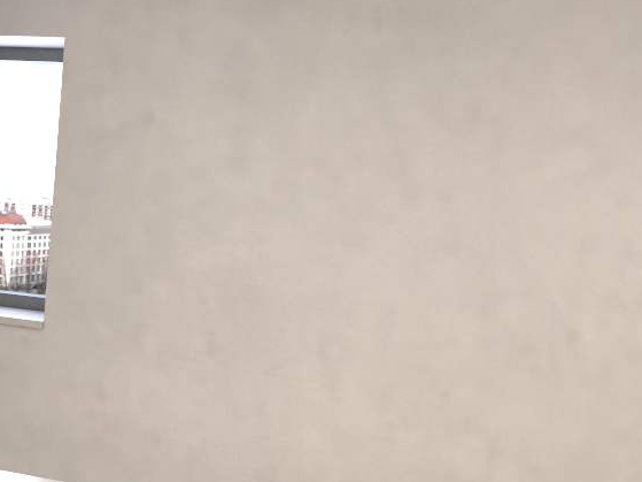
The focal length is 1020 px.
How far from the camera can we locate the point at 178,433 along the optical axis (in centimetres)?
484

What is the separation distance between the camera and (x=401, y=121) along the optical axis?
459 cm

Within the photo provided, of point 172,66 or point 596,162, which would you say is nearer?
point 596,162

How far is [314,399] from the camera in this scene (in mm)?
4694

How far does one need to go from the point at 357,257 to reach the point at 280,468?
1.04 metres

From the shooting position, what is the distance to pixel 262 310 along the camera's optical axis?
4743 mm

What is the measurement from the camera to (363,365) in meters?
4.64

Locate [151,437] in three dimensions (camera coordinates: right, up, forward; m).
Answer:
(-0.82, -0.95, 4.87)

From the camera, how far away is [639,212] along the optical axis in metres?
4.38

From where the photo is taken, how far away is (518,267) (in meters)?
4.49

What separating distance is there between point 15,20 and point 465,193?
2.40m

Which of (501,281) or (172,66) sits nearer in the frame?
(501,281)

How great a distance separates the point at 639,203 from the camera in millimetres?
4380

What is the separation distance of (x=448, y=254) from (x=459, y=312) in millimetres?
255

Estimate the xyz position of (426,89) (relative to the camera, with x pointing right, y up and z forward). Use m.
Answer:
(0.46, 0.67, 4.56)

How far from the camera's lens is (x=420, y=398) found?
4.59 m

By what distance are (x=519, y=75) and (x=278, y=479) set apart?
83.0 inches

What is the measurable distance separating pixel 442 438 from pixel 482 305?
61cm

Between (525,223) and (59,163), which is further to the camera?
(59,163)

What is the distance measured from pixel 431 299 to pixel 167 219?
51.2 inches

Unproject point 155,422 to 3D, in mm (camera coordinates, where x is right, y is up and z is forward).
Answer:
(-795, -874, 4867)
